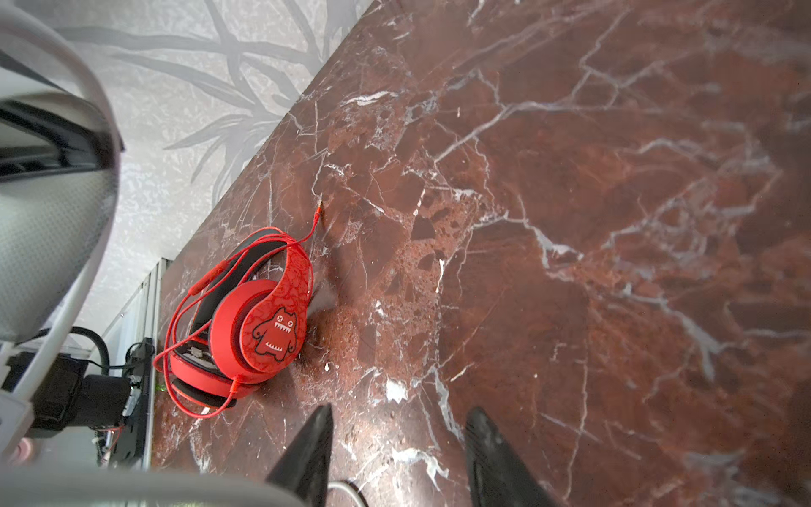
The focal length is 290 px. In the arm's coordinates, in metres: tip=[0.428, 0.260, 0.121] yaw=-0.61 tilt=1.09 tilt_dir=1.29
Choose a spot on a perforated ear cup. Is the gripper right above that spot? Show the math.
Perforated ear cup: pixel (240, 300)
Spot straight below the gripper: (488, 424)
Error right in the image ≈ -0.173 m
Error up in the image ≈ 0.089 m
Image right, in the arm's axes = (cos(yaw), sin(yaw)) = (cos(-0.61), sin(-0.61)) = (0.820, -0.573)
Image up, in the arm's axes = (-sin(yaw), cos(yaw)) = (0.573, 0.820)
Move = error right · image right + error up · image up = -0.173 · (0.820, -0.573) + 0.089 · (0.573, 0.820) = (-0.091, 0.172) m
Target = tip + move = (0.428, 0.260) + (-0.091, 0.172) = (0.337, 0.432) m
Length of the move = √((-0.091)² + 0.172²) = 0.195 m
Lined up (within 0.02 m)? 0.195 ≥ 0.02, so no
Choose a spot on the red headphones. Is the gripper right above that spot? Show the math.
Red headphones: pixel (243, 342)
Spot straight below the gripper: (488, 424)
Error right in the image ≈ -0.167 m
Error up in the image ≈ 0.057 m
Image right, in the arm's axes = (cos(yaw), sin(yaw)) = (cos(-0.61), sin(-0.61)) = (0.820, -0.573)
Image up, in the arm's axes = (-sin(yaw), cos(yaw)) = (0.573, 0.820)
Move = error right · image right + error up · image up = -0.167 · (0.820, -0.573) + 0.057 · (0.573, 0.820) = (-0.104, 0.142) m
Target = tip + move = (0.428, 0.260) + (-0.104, 0.142) = (0.324, 0.402) m
Length of the move = √((-0.104)² + 0.142²) = 0.176 m
Lined up (within 0.02 m)? 0.176 ≥ 0.02, so no
